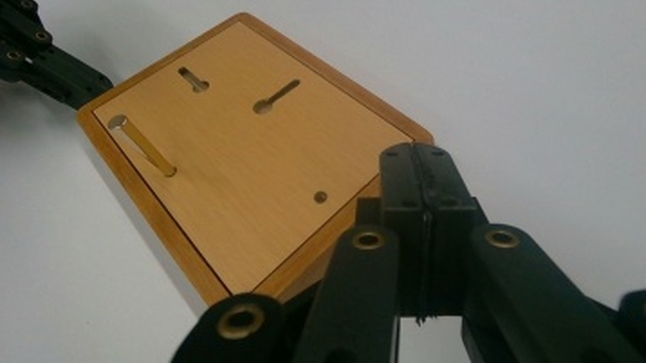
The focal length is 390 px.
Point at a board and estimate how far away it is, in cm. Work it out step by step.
Location: (240, 154)
Edge pixels: (151, 227), (358, 85)
Size in pixels = sqrt((358 - 151)^2 + (227 - 85)^2) = 251 px
True size ≈ 12.0 cm
Depth = focal length * true size / size in pixels = 390 * 12.0 / 251 = 18.6 cm
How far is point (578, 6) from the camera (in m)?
0.269
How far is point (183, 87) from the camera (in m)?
0.225
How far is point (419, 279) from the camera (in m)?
0.077
